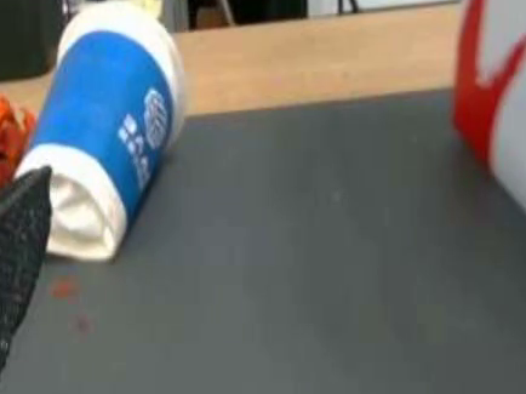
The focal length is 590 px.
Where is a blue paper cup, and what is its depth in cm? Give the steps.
Pixel: (110, 120)
Edges: (41, 111), (164, 152)
Size in the image = √((164 − 41)² + (152 − 111)²) = 130 px
True size ≈ 7.7 cm
Distance from the camera = focal length × true size / size in the image = 590 × 7.7 / 130 = 34.9 cm
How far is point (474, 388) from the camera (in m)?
0.228
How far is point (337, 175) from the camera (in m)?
0.382
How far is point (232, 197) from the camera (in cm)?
37.6
